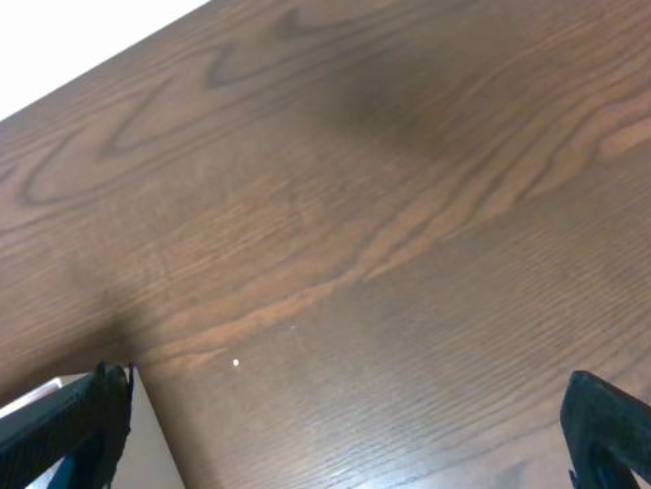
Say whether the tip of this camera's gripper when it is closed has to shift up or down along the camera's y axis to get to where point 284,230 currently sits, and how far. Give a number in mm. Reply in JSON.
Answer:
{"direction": "up", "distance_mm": 48}

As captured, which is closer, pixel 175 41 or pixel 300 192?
pixel 300 192

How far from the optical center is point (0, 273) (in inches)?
18.55

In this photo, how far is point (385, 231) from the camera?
388 mm

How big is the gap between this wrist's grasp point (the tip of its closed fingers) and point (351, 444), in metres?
0.297

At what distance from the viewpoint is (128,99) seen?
18.79 inches

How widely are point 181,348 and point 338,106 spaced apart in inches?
10.63

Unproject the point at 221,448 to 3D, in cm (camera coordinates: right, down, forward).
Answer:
(-9.0, 17.7, 38.5)

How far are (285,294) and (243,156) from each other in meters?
0.142

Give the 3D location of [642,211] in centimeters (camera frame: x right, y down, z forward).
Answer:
(25.8, -2.7, 34.4)

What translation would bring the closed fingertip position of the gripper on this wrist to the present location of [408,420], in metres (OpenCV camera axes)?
(0.064, 0.108, 0.260)

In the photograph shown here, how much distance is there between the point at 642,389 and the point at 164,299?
409 mm

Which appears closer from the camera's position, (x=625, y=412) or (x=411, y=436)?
(x=625, y=412)

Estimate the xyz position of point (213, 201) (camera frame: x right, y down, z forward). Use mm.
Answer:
(-108, -41, 431)

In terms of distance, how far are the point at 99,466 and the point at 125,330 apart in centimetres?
37.3

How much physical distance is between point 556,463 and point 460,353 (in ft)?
0.347

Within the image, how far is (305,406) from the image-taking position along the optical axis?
14.78 inches

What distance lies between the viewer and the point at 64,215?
0.467 metres

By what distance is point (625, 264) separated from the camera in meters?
0.339

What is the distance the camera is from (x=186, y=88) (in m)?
0.463

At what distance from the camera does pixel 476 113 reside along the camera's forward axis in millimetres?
390

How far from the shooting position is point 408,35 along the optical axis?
1.373 feet

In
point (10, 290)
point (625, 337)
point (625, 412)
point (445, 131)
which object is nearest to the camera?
point (625, 412)

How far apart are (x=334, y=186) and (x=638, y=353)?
28.1 centimetres

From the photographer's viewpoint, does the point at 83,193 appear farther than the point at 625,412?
Yes

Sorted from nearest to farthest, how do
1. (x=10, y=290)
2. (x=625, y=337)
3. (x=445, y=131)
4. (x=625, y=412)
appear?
(x=625, y=412) → (x=625, y=337) → (x=445, y=131) → (x=10, y=290)

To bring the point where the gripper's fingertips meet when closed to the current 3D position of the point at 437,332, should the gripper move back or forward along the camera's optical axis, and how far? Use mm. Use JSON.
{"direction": "forward", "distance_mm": 268}
